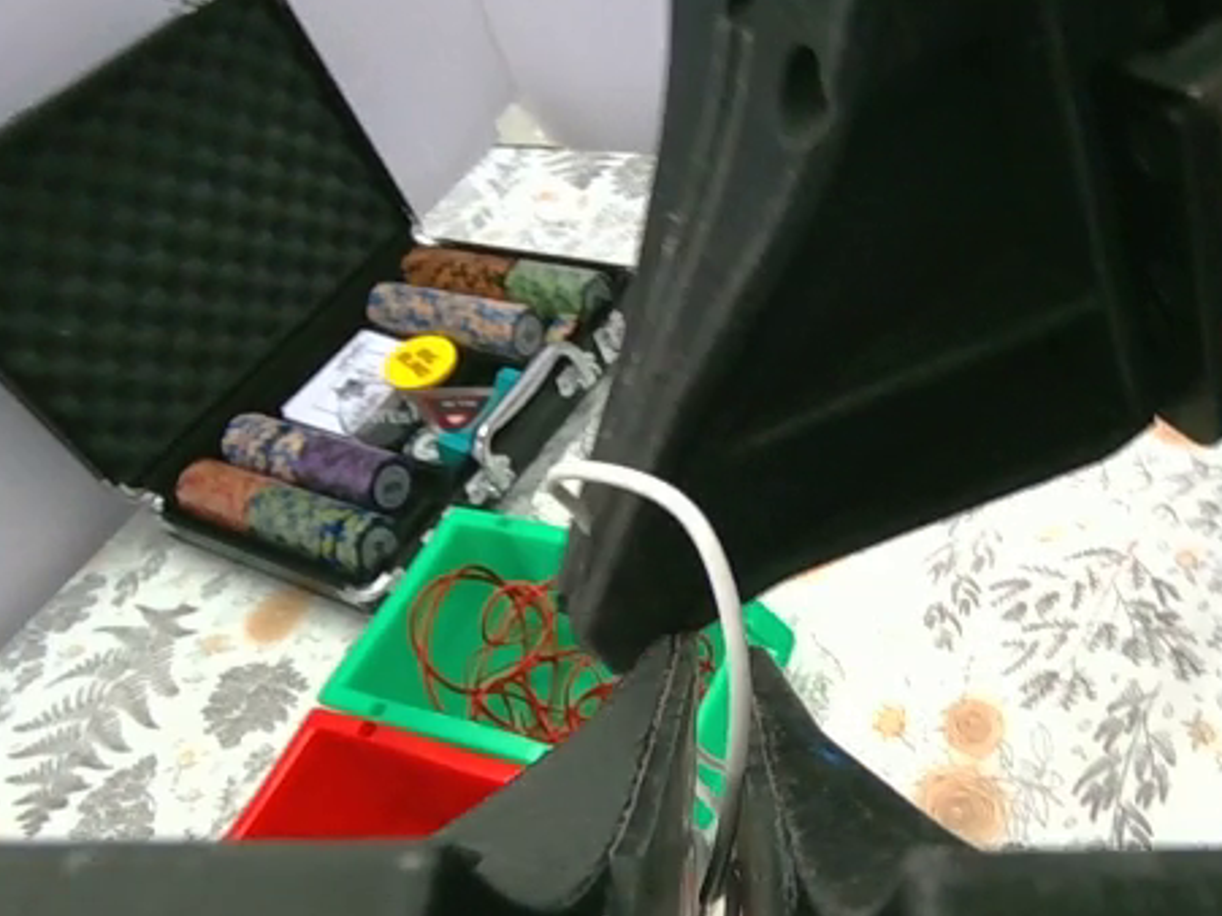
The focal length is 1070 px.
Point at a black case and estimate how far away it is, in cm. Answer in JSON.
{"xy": [161, 242], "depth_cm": 66.8}
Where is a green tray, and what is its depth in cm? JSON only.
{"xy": [377, 687], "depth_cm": 48.6}
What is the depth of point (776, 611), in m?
0.552
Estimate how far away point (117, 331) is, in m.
0.654
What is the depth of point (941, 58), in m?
0.102
